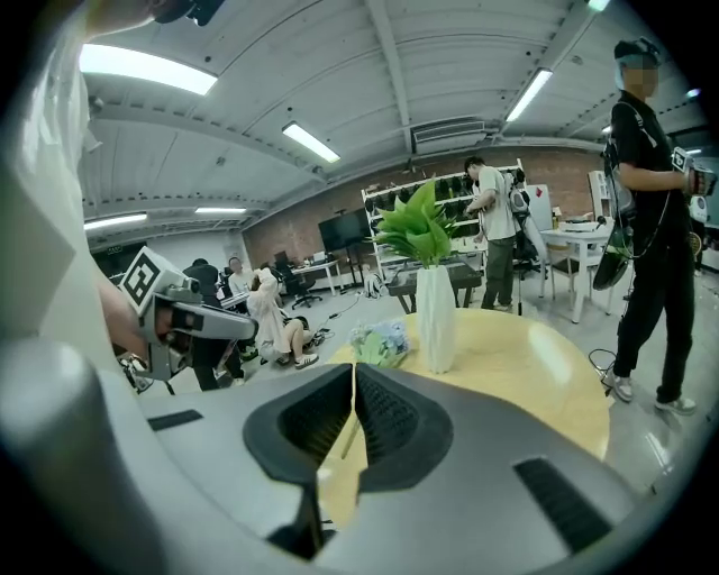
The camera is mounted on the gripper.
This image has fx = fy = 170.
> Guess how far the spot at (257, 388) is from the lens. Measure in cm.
That's 6.7 cm.
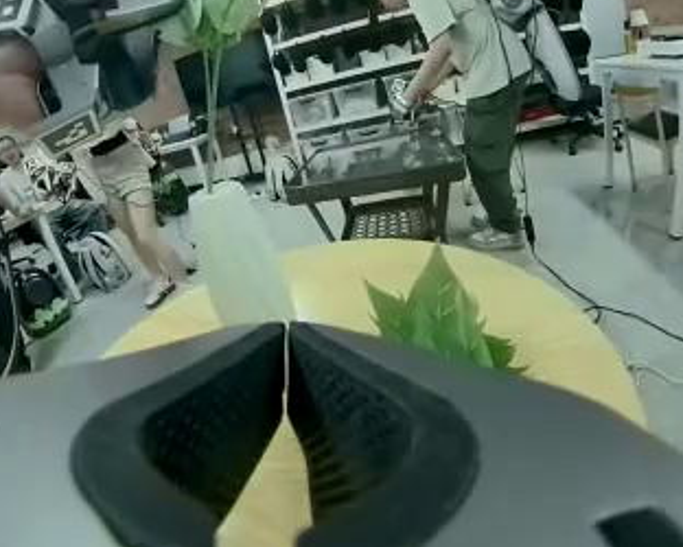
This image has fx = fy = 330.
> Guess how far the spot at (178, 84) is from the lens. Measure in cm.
That's 333.3 cm.
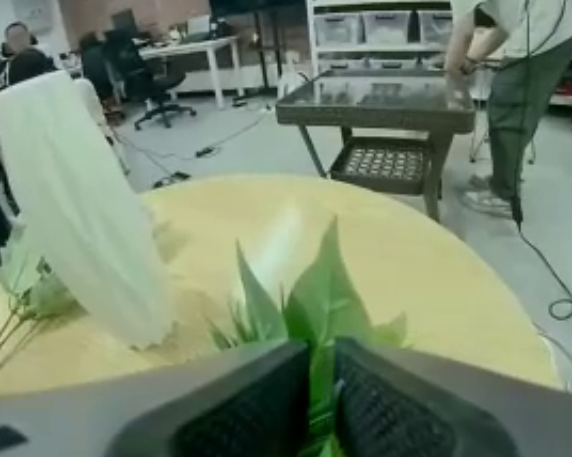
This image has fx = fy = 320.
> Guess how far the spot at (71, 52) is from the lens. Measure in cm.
That's 443.4 cm.
